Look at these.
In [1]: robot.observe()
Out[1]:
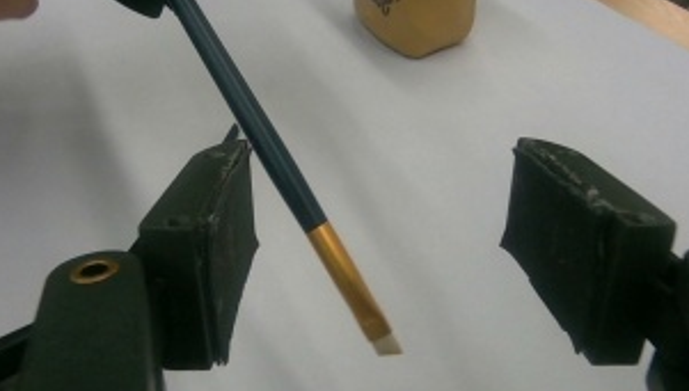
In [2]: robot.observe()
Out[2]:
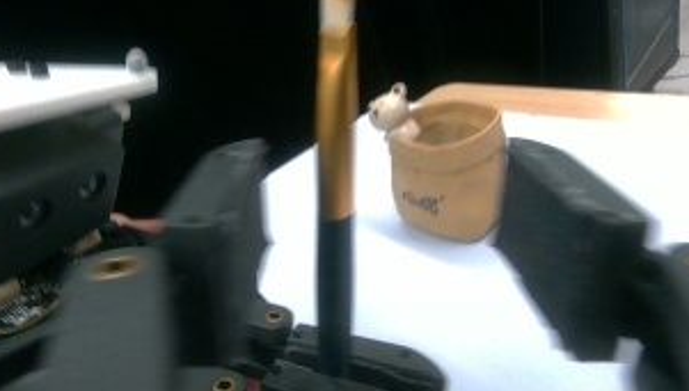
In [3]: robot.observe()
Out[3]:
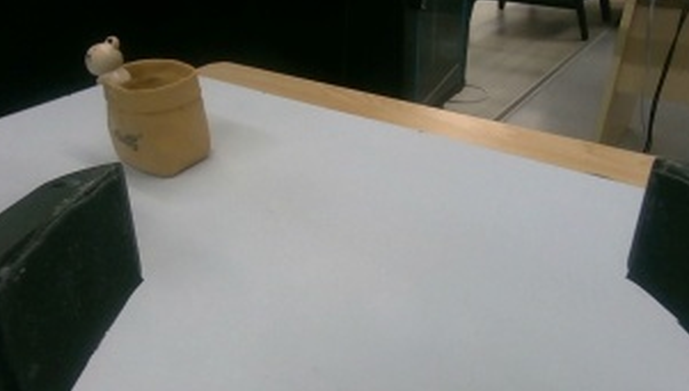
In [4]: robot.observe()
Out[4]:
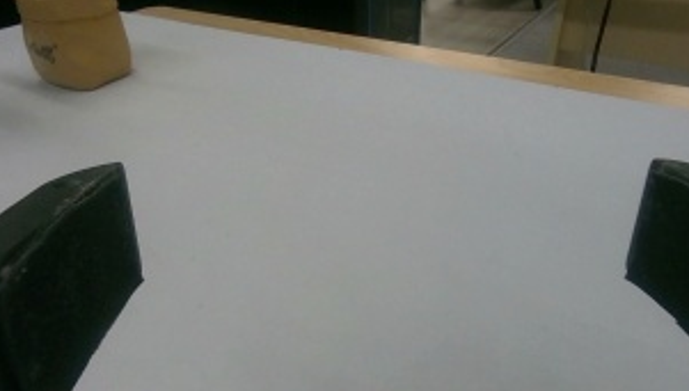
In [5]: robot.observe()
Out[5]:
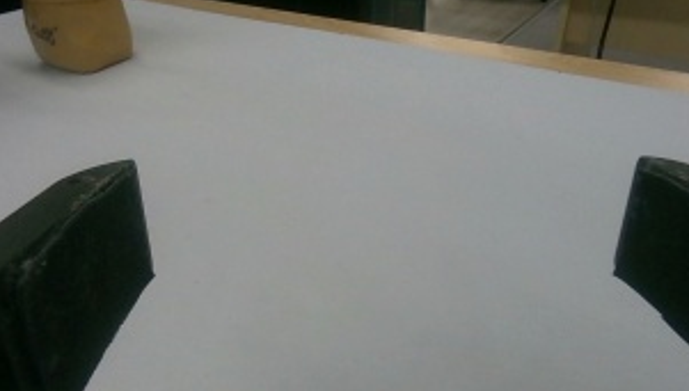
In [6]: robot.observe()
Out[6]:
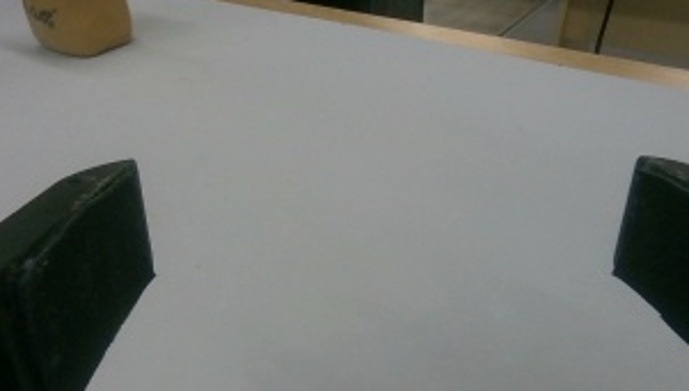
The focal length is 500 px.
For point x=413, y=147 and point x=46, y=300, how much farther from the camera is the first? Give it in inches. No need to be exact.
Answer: 9
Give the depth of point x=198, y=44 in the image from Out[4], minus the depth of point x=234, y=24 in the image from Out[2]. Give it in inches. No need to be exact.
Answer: -25
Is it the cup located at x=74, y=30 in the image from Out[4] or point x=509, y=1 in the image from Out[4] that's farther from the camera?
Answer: point x=509, y=1 in the image from Out[4]
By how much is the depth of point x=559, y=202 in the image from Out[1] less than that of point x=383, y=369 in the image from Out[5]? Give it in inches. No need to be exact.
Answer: 3
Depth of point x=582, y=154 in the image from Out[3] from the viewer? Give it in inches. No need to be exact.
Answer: 18
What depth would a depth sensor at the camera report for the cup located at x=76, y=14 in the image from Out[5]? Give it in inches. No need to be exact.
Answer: 15
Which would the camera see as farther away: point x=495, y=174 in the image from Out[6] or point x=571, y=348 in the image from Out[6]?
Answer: point x=495, y=174 in the image from Out[6]
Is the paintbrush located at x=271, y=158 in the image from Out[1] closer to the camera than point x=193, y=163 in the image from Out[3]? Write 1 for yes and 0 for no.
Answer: 1
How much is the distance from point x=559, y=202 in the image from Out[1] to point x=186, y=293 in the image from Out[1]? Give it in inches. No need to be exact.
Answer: 3
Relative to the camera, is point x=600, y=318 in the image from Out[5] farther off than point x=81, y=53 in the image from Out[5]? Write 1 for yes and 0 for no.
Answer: 0
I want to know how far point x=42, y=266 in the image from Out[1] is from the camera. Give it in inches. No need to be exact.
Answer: 8
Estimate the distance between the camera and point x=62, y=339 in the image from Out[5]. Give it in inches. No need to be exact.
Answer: 3
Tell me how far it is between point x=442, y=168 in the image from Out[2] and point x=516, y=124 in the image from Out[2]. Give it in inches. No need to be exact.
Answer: 7
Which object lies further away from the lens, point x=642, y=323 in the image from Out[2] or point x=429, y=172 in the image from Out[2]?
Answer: point x=429, y=172 in the image from Out[2]
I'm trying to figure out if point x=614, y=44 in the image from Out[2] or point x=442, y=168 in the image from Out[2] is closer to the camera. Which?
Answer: point x=442, y=168 in the image from Out[2]
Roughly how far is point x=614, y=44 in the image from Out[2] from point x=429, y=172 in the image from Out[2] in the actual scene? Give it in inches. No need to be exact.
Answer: 54
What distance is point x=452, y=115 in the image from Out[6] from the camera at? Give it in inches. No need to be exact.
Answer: 13
